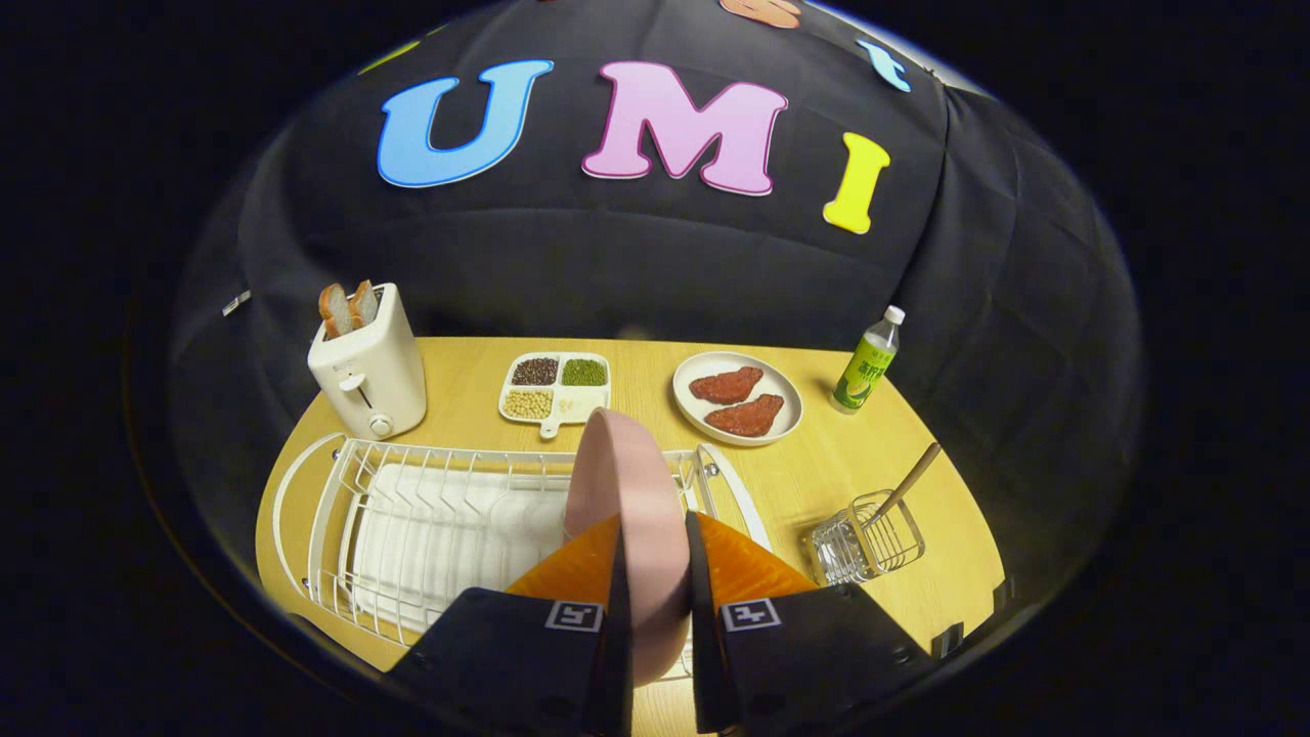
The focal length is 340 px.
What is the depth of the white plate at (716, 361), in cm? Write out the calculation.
True span ≈ 19.9 cm
Edge pixels: (672, 383), (800, 415)
Span in pixels = √((800 - 672)² + (415 - 383)²) = 132 px
Depth = focal length × true span / span in pixels = 340 × 19.9 / 132 = 51.3 cm
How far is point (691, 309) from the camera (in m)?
0.651
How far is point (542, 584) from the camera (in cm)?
8.0
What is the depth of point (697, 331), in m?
0.692
